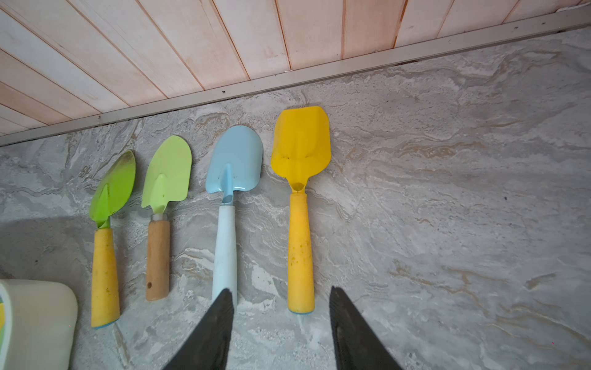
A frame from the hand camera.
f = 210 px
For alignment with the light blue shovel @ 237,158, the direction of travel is left.
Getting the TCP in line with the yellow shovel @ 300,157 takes 15 mm to the right and 16 mm up.
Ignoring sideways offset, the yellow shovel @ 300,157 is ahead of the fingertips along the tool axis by 134 mm.
